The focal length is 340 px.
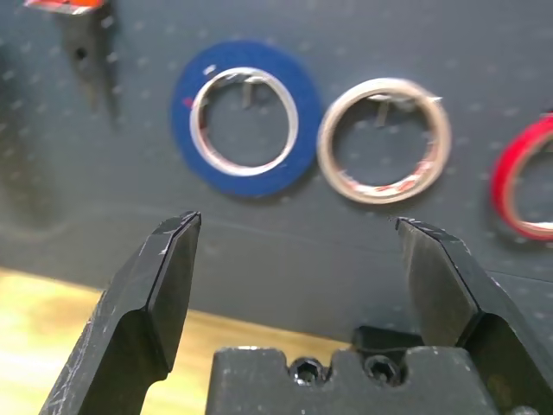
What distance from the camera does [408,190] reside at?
256 millimetres

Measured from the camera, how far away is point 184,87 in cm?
25.7

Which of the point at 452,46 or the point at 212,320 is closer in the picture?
the point at 452,46

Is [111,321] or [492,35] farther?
[492,35]

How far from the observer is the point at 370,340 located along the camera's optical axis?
33.3 centimetres

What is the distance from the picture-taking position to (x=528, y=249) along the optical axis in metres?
0.274

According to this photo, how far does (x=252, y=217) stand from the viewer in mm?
311

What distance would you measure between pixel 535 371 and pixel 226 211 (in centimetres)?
26.6

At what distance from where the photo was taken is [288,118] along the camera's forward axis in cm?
25.5

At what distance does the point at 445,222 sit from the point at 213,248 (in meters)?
0.211

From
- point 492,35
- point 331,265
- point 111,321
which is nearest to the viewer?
point 111,321

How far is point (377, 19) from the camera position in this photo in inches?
8.73

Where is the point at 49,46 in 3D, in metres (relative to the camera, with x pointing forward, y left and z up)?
(0.273, 0.179, 0.132)

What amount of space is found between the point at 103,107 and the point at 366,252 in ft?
0.858

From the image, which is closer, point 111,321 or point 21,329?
point 111,321

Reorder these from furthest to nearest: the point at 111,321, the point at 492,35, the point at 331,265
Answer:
the point at 331,265 → the point at 492,35 → the point at 111,321

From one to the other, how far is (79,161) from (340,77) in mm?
247

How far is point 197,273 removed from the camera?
359 millimetres

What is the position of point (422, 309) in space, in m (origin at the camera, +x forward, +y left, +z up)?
(0.106, -0.048, -0.032)

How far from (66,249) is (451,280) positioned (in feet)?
1.318

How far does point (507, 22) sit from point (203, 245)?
293 mm

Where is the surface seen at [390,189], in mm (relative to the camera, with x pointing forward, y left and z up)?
(260, -92, 14)

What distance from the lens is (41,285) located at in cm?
41.2
